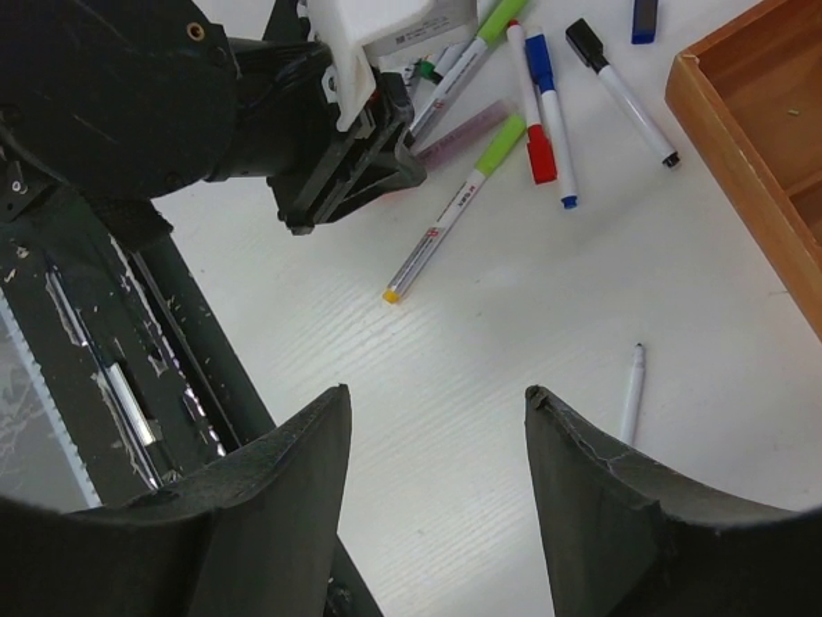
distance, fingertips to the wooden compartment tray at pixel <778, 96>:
10.9 inches
